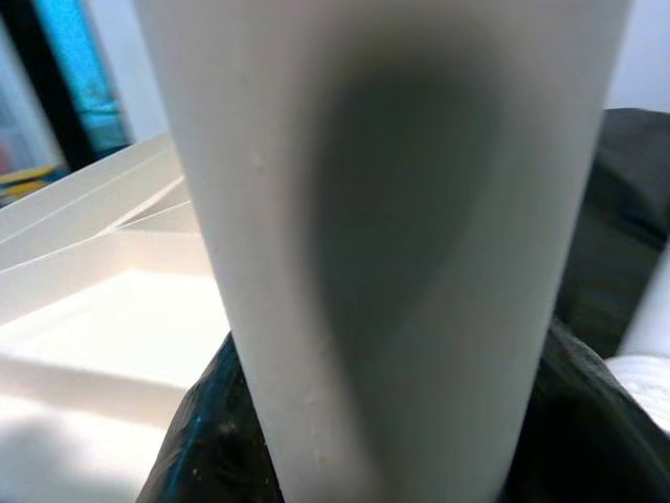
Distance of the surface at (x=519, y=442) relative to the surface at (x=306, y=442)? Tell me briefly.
approx 32 mm
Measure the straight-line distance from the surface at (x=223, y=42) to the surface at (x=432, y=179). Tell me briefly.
Looks like 25 mm.
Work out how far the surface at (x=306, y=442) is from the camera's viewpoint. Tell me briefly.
Approximately 56 mm.
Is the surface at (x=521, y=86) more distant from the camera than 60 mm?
No
